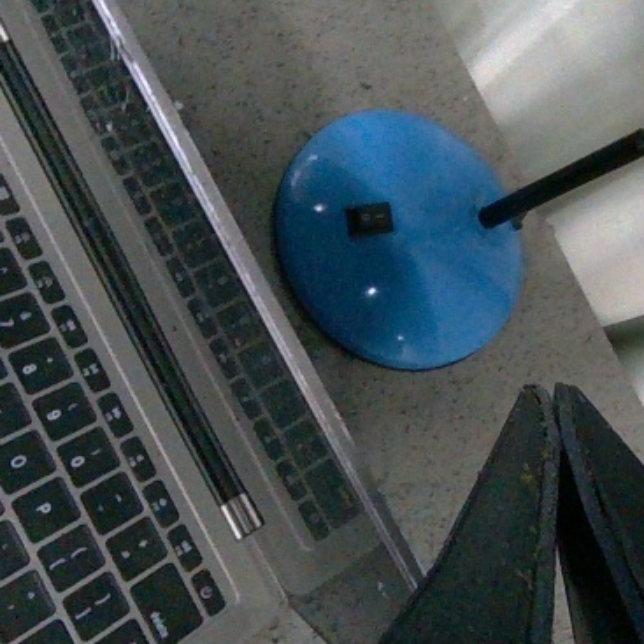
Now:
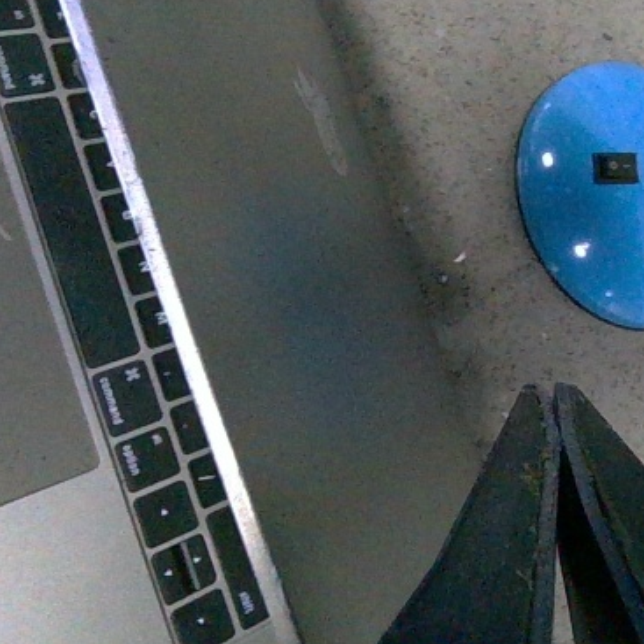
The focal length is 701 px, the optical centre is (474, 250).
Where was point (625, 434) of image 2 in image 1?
[423, 477]
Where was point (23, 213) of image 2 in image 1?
out of view
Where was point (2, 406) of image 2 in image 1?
out of view
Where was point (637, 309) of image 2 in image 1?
[423, 350]
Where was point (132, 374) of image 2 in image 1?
out of view
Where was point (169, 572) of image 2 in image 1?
out of view
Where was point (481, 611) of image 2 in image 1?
on the gripper
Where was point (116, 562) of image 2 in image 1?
out of view
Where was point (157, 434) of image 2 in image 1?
out of view
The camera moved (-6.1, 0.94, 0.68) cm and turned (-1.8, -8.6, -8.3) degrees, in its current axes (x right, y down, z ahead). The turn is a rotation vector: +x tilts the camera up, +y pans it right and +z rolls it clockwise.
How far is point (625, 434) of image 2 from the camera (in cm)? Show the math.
Match in image 1: (423, 477)
Lens distortion: small
Corrected for the turn = (423, 477) rotated by (1.8, 8.6, 8.3) degrees = (498, 450)
Parallax in x = 498 - 625 = -127 px
Pixels from centre = 498 - 474 = 24 px
Depth = (focal length × move right - pixels from centre × move ahead) / parallax = (701 × (-6.1) - 24 × 0.68) / (-127) = (-4276.1 - 16.32) / (-127) = -4292.42 / (-127) = 33.8 cm
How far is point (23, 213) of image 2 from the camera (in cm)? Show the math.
Match in image 1: out of view, so can't triangulate
Estimated depth ≈ 22.9 cm
